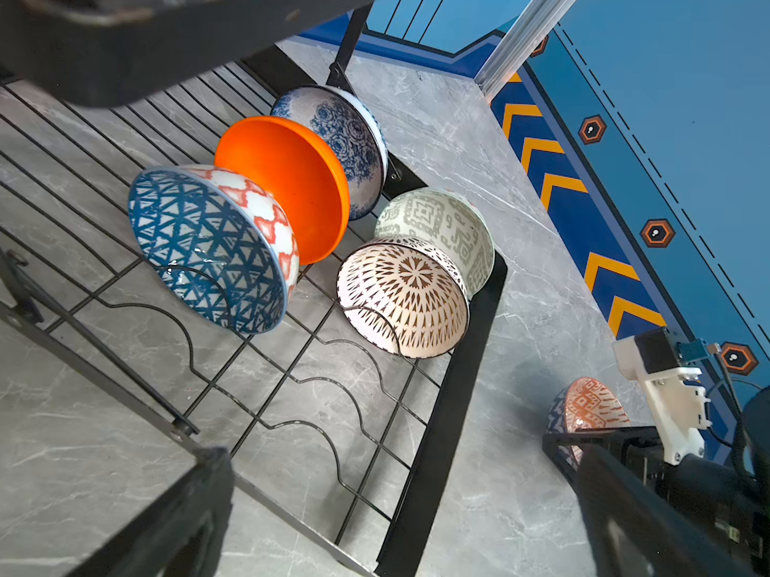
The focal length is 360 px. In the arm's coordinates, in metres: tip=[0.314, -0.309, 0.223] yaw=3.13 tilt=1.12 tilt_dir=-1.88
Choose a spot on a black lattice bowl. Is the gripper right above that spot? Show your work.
Black lattice bowl: at (401, 289)
Spot straight below the gripper: (248, 495)
Gap right in the picture ~ 0.097 m
Gap up in the picture ~ 0.158 m
Picture right, in the arm's axes = (cos(yaw), sin(yaw)) = (cos(3.13), sin(3.13)) = (-1.000, 0.012)
Picture up, in the arm's axes = (-sin(yaw), cos(yaw)) = (-0.012, -1.000)
Move = gap right * picture right + gap up * picture up = 0.097 * (-1.000, 0.012) + 0.158 * (-0.012, -1.000) = (-0.099, -0.157) m
Target = tip + move = (0.314, -0.309) + (-0.099, -0.157) = (0.215, -0.466) m
Length of the move = sqrt((-0.099)**2 + (-0.157)**2) = 0.186 m
Lined up (within 0.02 m)? 0.186 >= 0.02, so no
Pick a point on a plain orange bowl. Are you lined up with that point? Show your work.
Plain orange bowl: at (274, 150)
Spot straight below the gripper: (248, 495)
Gap right in the picture ~ -0.043 m (as if seen from straight overhead; perspective puts the point's pixel right of the landing spot)
Gap up in the picture ~ 0.209 m
Picture right, in the arm's axes = (cos(yaw), sin(yaw)) = (cos(3.13), sin(3.13)) = (-1.000, 0.012)
Picture up, in the arm's axes = (-sin(yaw), cos(yaw)) = (-0.012, -1.000)
Move = gap right * picture right + gap up * picture up = -0.043 * (-1.000, 0.012) + 0.209 * (-0.012, -1.000) = (0.040, -0.210) m
Target = tip + move = (0.314, -0.309) + (0.040, -0.210) = (0.354, -0.519) m
Length of the move = sqrt(0.040**2 + (-0.210)**2) = 0.214 m
Lined up (within 0.02 m)? 0.214 >= 0.02, so no
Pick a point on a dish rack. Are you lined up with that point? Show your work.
Dish rack: at (31, 161)
Spot straight below the gripper: (248, 495)
Gap right in the picture ~ -0.193 m
Gap up in the picture ~ 0.194 m
Picture right, in the arm's axes = (cos(yaw), sin(yaw)) = (cos(3.13), sin(3.13)) = (-1.000, 0.012)
Picture up, in the arm's axes = (-sin(yaw), cos(yaw)) = (-0.012, -1.000)
Move = gap right * picture right + gap up * picture up = -0.193 * (-1.000, 0.012) + 0.194 * (-0.012, -1.000) = (0.191, -0.196) m
Target = tip + move = (0.314, -0.309) + (0.191, -0.196) = (0.505, -0.505) m
Length of the move = sqrt(0.191**2 + (-0.196)**2) = 0.274 m
Lined up (within 0.02 m)? 0.274 >= 0.02, so no
